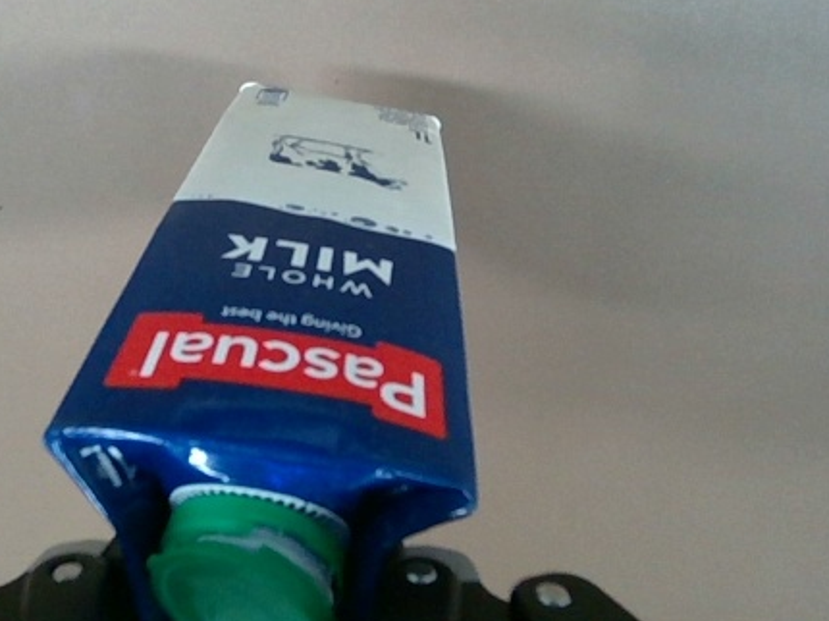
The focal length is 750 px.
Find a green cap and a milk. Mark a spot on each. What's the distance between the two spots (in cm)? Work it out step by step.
Green cap: pixel (249, 606), depth: about 10.9 cm
Milk: pixel (295, 334), depth: about 13.0 cm
Difference in the image plane: about 3.8 cm
Depth difference = 13.0 - 10.9 = 2.1 cm
Straight-line distance = sqrt(difference in the image plane^2 + depth difference^2) = sqrt(3.8^2 + 2.1^2) = 4.3 cm
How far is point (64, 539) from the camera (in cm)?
53.2
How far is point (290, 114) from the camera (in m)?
0.220
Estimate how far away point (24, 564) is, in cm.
54.4
